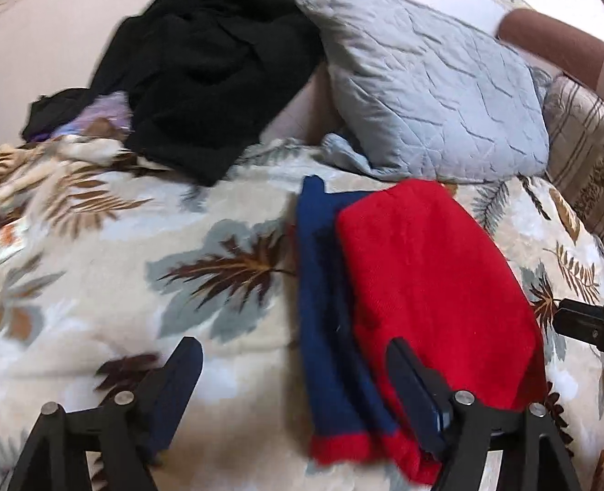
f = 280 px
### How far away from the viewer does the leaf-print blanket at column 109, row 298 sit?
206 mm

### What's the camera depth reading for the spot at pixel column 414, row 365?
87 mm

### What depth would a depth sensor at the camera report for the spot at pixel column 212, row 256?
254 mm

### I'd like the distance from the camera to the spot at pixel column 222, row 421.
155 mm

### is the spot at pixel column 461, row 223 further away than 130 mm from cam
yes

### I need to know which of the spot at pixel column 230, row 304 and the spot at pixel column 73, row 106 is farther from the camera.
the spot at pixel column 73, row 106

